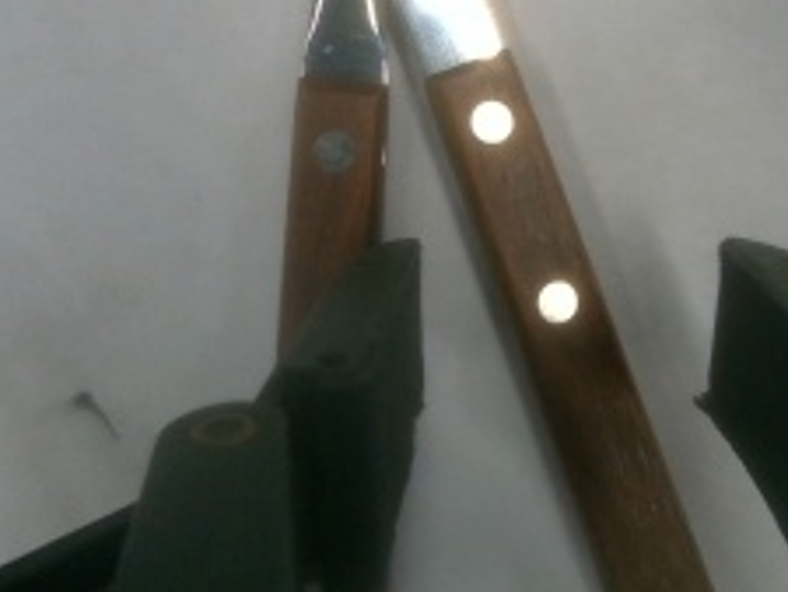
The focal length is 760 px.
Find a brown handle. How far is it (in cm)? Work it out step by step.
Pixel: (649, 565)
Edges: (538, 380), (620, 350)
Apparent span = √((620 − 538)² + (380 − 350)²) = 87 px
True span ≈ 1.3 cm
Distance from the camera = focal length × true span ÷ apparent span = 760 × 1.3 ÷ 87 = 11.4 cm
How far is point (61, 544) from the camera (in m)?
0.06
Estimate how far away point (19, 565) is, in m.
0.06
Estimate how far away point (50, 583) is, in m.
0.06
